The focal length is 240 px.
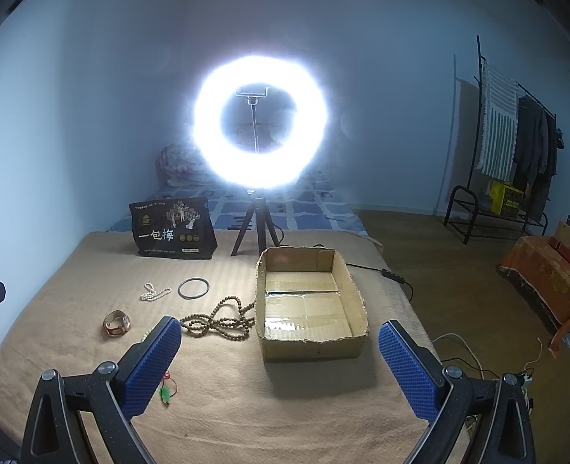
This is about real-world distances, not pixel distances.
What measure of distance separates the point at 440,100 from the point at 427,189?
0.83 meters

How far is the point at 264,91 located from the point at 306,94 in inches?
3.33

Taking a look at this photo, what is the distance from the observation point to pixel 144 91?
0.92 m

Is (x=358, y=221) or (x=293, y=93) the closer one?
(x=293, y=93)

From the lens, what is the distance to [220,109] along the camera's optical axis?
45.9cm

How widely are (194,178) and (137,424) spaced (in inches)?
49.21

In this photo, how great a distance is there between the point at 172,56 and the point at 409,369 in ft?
5.71

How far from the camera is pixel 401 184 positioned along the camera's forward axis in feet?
6.03

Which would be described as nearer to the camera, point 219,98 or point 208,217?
point 219,98

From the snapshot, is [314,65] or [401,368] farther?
[314,65]

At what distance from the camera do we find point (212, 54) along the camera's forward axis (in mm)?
1257

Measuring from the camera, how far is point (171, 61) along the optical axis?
110.4cm

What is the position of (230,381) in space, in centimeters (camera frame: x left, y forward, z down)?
(8.0, 29.9, 22.0)

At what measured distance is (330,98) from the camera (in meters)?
1.53

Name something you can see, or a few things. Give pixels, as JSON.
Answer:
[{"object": "clothes rack", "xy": [509, 146]}]

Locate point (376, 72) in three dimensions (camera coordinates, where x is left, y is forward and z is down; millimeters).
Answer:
(-698, 1432, -1221)

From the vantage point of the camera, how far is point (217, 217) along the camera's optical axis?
87.9 cm

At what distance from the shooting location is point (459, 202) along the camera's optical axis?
1.59 metres
